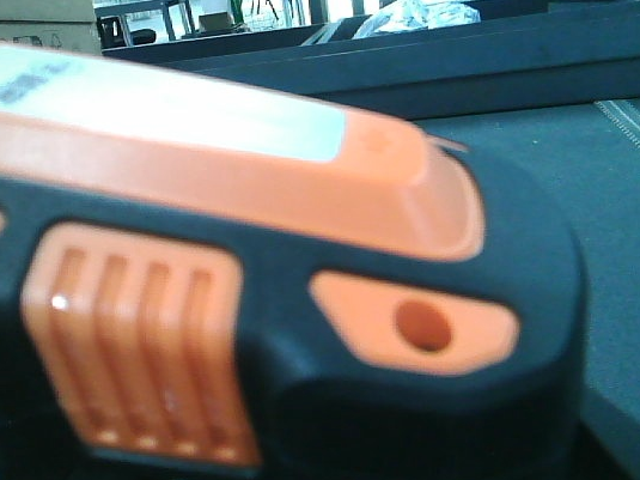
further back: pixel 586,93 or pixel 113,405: pixel 586,93
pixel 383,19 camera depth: 140.6 cm
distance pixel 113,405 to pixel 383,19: 145.7 cm
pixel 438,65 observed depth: 61.8 cm
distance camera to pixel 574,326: 6.4 cm
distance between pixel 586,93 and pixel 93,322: 63.9 cm
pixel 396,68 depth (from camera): 62.8 cm
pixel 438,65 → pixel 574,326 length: 59.4 cm
